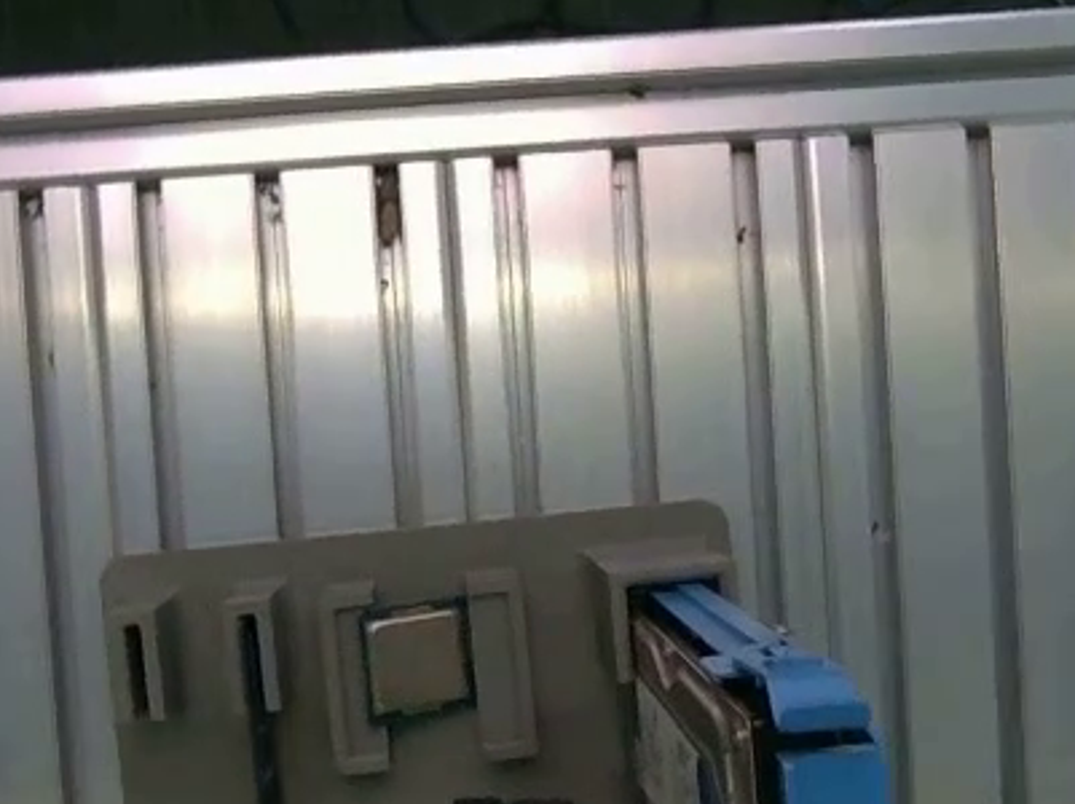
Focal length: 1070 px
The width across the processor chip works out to 1.2 inches.
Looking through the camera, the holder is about 13.8 inches away.
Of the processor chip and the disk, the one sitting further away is the processor chip.
